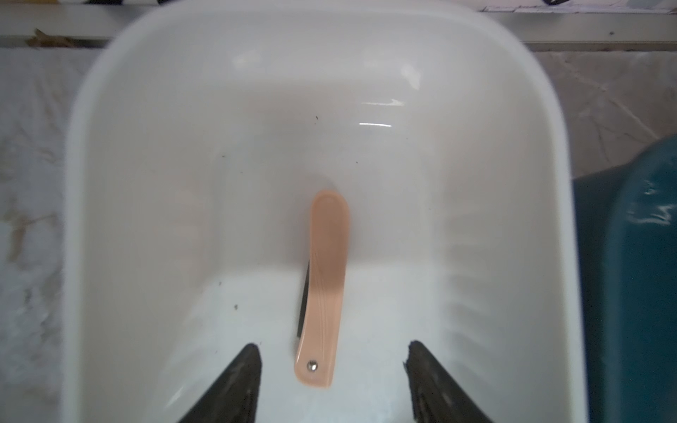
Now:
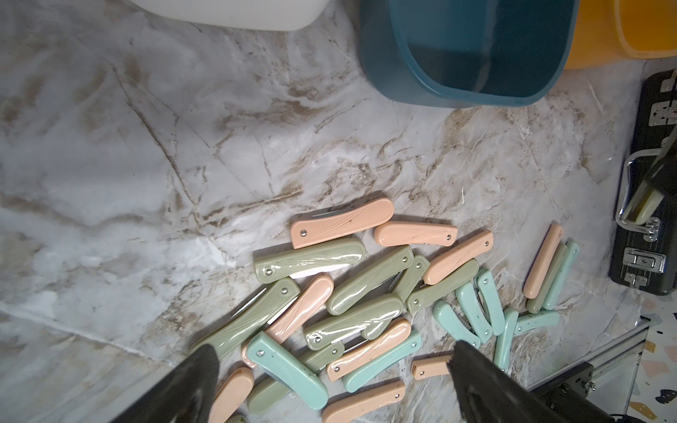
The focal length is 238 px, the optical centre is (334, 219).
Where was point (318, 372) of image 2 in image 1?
out of view
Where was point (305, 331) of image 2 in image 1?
out of view
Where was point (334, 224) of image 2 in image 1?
out of view
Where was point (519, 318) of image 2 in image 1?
out of view
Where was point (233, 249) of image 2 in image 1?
out of view
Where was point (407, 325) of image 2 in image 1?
out of view
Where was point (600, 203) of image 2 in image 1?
out of view
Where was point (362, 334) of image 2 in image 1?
out of view
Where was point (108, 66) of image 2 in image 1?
out of view
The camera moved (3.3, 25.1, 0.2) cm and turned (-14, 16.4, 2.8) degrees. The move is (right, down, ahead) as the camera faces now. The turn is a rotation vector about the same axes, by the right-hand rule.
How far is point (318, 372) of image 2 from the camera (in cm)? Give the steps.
Same point in image 1: out of view, so can't triangulate
Depth by eye ≈ 23.7 cm
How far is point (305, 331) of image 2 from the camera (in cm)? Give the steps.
Same point in image 1: out of view, so can't triangulate
Depth by eye ≈ 21.8 cm
